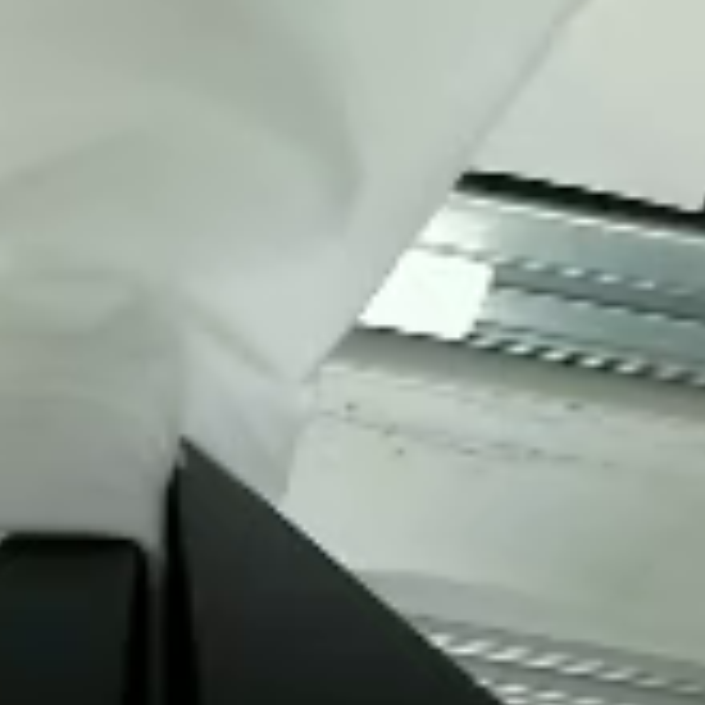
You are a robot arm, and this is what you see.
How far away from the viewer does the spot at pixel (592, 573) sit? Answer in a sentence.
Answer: It's about 39.8 cm away.
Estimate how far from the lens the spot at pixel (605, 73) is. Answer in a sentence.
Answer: I'd estimate 31.1 cm.
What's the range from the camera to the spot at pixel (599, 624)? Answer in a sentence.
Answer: The depth is 40.6 cm.
